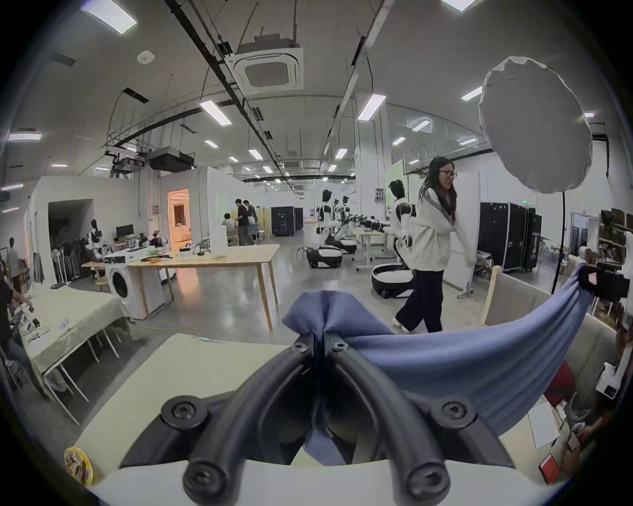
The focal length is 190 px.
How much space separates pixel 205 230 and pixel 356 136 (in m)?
6.05

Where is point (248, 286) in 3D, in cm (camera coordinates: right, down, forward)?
(-114.7, 54.8, 296.7)

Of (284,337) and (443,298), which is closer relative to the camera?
(284,337)

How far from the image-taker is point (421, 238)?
4.335 ft

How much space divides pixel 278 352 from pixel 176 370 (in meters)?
0.53

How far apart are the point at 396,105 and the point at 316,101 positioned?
284.6cm

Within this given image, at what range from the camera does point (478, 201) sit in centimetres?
180.9

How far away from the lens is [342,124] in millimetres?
5756

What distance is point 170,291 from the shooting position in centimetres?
216.3

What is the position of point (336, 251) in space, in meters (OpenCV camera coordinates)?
(0.400, -0.037, 3.739)

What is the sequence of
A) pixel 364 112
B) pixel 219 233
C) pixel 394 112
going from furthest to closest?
1. pixel 394 112
2. pixel 364 112
3. pixel 219 233

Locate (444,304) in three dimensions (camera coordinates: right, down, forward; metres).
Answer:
(1.667, 0.659, 2.019)

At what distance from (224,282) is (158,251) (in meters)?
1.46

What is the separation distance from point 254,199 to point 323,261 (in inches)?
199.02

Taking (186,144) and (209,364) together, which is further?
(186,144)

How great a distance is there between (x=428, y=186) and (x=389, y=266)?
1500 mm

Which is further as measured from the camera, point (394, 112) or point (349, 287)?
point (394, 112)

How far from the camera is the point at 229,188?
269.21 inches

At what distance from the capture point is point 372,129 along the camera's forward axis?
4921mm

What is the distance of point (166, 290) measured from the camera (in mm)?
2507

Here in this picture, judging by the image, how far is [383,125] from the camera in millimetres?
4851

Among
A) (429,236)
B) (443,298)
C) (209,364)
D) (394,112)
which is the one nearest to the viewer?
(209,364)

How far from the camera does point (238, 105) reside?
297.1 centimetres
